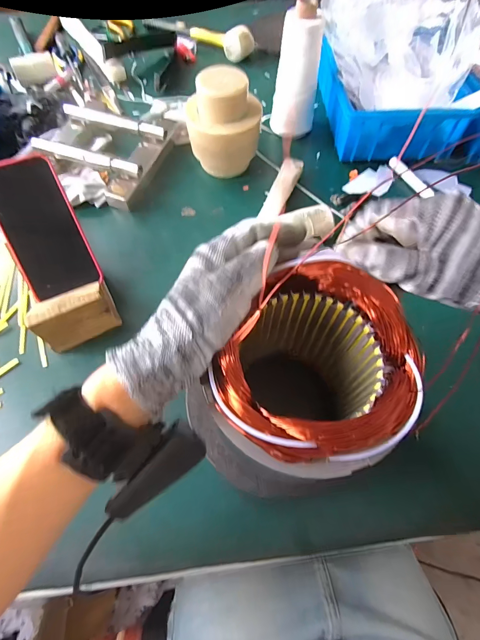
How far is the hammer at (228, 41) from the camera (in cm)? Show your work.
Edge pixels: (189, 36), (252, 33)
Physical span parallel to the image plane: about 13.4 cm
Span in the image = sqrt((252 - 189)^2 + (36 - 33)^2) = 63 px
Focal length: about 330 px
Depth = focal length * physical span / span in the image = 330 * 13.4 / 63 = 70.2 cm
